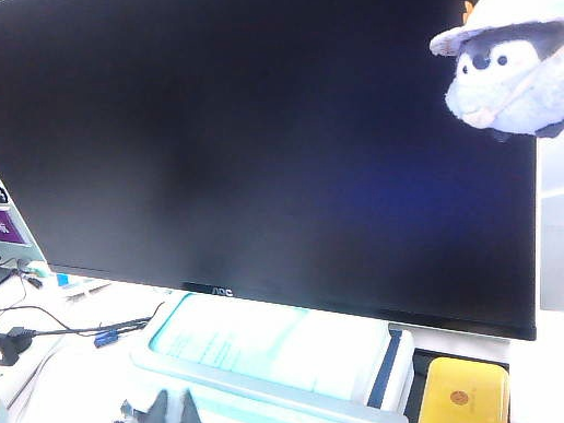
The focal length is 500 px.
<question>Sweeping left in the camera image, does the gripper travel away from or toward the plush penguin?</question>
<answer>away from</answer>
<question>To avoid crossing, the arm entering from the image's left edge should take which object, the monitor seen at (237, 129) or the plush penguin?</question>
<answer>the monitor</answer>
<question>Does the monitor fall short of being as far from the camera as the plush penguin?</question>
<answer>no</answer>
